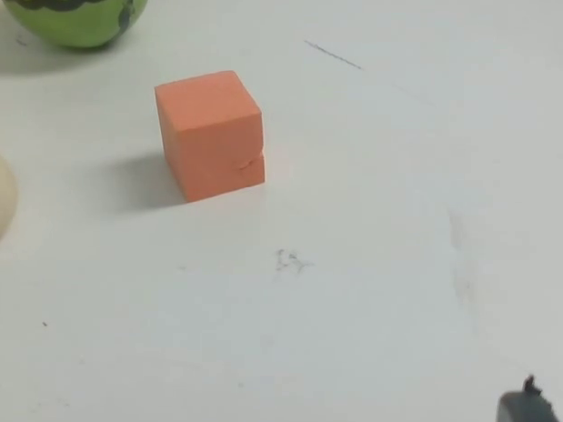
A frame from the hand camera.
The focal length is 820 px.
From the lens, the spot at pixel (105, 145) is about 14.5in away.
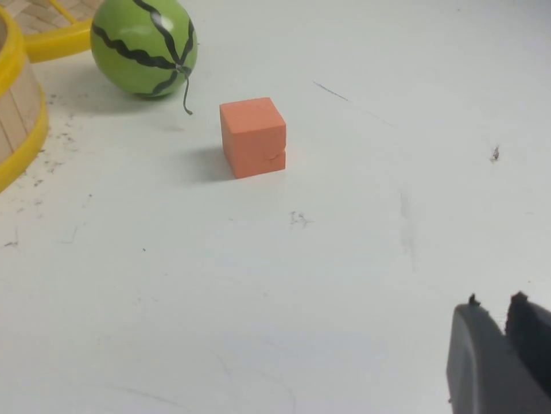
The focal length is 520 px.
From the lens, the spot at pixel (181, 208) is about 12.4in away.
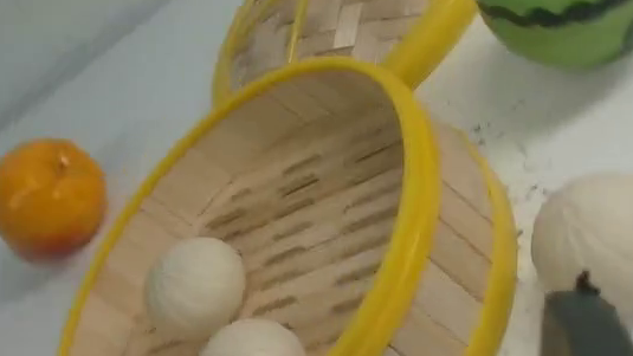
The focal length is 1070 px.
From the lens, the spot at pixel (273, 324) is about 17.7in away.
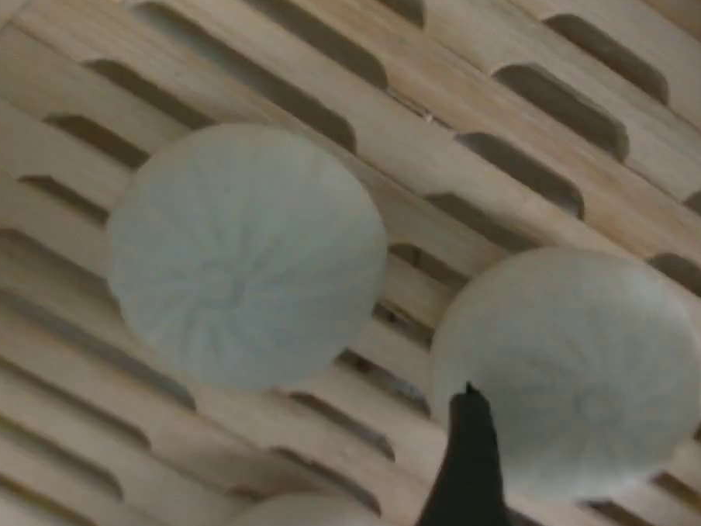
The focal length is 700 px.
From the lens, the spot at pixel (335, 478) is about 6.1in away.
